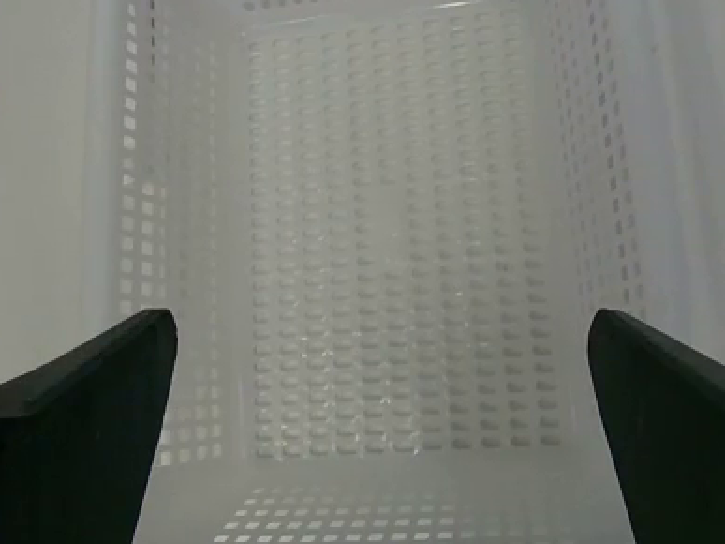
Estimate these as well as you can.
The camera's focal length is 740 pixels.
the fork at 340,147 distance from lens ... not in the image
